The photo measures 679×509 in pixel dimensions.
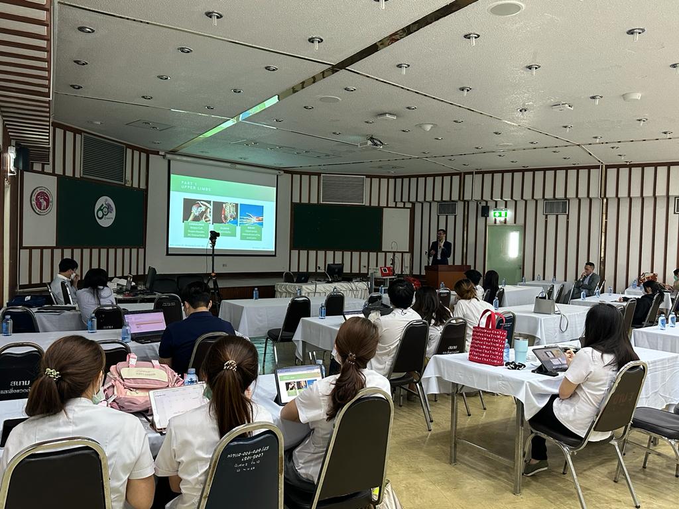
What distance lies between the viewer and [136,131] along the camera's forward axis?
392 inches

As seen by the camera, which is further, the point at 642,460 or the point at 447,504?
the point at 642,460

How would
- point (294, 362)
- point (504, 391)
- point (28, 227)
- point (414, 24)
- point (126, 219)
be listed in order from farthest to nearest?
point (126, 219) > point (28, 227) > point (294, 362) > point (414, 24) > point (504, 391)

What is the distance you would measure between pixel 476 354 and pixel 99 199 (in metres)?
9.03

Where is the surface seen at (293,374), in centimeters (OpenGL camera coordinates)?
(-26, -68, -305)

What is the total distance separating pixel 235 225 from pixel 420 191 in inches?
218

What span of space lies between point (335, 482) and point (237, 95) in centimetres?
605

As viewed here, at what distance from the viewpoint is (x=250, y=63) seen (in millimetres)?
6039

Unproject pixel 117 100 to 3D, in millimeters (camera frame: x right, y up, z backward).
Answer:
(-3179, 2210, -7707)

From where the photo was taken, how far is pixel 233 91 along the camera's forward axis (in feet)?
23.6

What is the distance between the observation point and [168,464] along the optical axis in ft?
6.70

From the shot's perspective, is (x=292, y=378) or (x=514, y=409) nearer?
(x=292, y=378)

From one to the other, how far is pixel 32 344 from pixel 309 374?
177cm

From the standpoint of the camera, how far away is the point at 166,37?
17.3 feet

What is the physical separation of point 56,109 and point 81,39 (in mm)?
3480

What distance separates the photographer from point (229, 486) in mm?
1973

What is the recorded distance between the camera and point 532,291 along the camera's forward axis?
37.4 ft

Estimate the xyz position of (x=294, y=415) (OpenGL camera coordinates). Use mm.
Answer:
(-216, -777, -2600)

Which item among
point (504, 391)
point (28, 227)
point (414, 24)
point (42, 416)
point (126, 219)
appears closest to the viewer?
point (42, 416)

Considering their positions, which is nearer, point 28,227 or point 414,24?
point 414,24

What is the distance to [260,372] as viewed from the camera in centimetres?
662

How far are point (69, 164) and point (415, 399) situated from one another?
307 inches

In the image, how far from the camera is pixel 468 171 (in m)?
14.8
